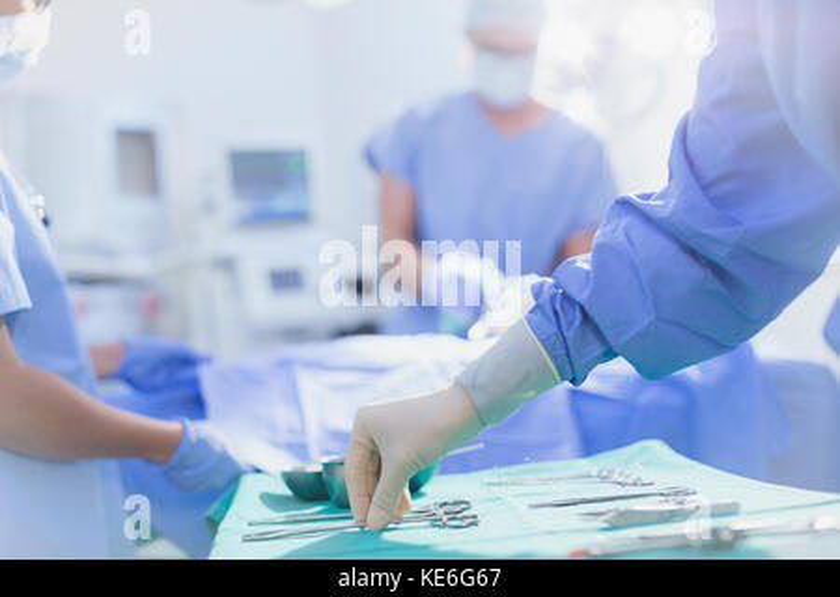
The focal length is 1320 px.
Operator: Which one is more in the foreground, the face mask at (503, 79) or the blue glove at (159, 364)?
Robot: It looks like the blue glove is nearer.
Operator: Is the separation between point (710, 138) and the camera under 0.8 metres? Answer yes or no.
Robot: no
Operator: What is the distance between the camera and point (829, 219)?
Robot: 1.61 metres, roughly.
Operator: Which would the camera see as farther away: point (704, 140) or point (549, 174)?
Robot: Point (549, 174) lies farther out.
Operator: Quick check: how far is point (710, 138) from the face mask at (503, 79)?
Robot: Approximately 1.48 metres.
